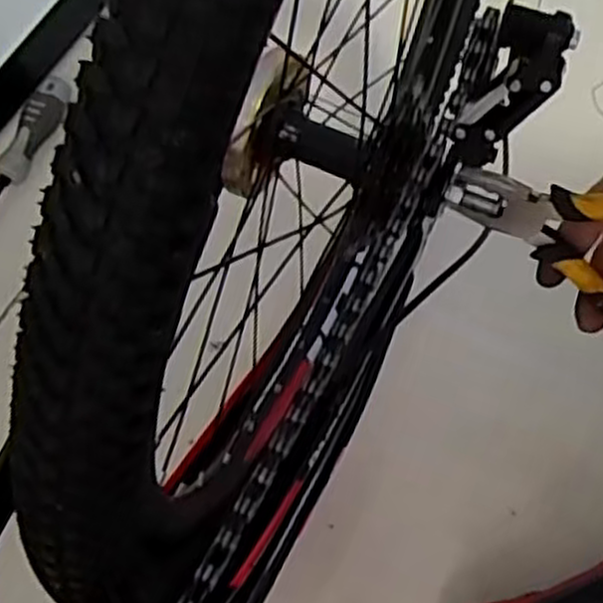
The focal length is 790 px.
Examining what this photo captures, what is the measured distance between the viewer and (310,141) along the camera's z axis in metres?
0.454

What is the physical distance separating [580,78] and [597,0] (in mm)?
70

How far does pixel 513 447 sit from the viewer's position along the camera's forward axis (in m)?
0.900

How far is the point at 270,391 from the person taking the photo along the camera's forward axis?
0.585 metres

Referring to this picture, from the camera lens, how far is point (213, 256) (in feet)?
1.653

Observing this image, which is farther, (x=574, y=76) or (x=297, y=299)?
(x=574, y=76)

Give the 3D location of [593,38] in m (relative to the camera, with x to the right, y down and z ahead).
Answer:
(0.271, -0.244, 0.721)

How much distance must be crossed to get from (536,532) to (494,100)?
1.604ft

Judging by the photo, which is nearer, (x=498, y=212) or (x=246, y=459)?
(x=498, y=212)

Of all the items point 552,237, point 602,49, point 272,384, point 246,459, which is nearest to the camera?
point 552,237

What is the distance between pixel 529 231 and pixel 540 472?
530 mm

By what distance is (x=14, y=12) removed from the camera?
2.556ft

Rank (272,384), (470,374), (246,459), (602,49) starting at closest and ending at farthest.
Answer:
1. (246,459)
2. (272,384)
3. (602,49)
4. (470,374)

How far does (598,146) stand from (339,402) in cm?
50.6

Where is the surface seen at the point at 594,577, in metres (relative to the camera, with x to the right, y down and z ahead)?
(0.200, 0.188, 0.535)

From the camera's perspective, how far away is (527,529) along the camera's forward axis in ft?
2.436

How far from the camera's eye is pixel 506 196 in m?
0.434

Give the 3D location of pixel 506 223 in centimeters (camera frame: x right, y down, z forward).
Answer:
(11.6, -4.4, 44.3)

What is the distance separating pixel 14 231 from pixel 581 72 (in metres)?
0.548

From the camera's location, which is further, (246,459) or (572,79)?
(572,79)

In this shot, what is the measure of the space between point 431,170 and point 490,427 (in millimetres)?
560

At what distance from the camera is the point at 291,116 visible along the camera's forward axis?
17.72 inches

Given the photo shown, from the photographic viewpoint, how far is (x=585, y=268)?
43.5 cm
